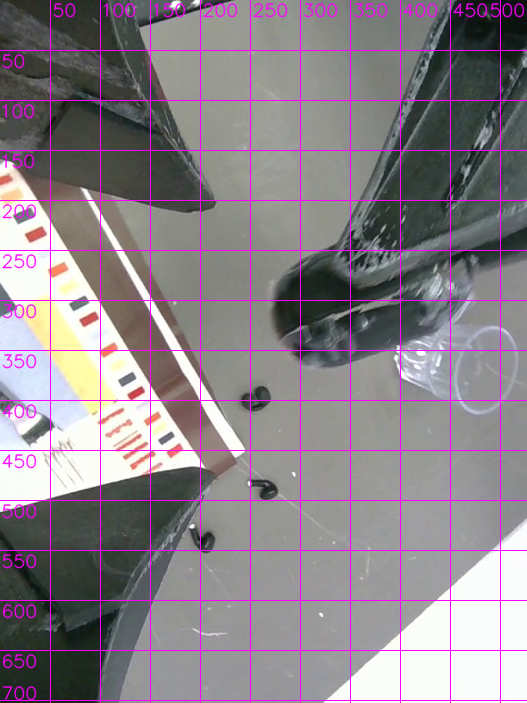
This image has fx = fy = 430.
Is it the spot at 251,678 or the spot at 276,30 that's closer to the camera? spot at 276,30
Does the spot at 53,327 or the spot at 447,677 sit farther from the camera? spot at 447,677
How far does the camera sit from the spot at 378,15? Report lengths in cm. 38.7
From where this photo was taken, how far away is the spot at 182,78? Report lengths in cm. 32.9
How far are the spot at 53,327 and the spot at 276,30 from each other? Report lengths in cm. 30.1
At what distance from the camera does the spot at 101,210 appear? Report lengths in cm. 32.1
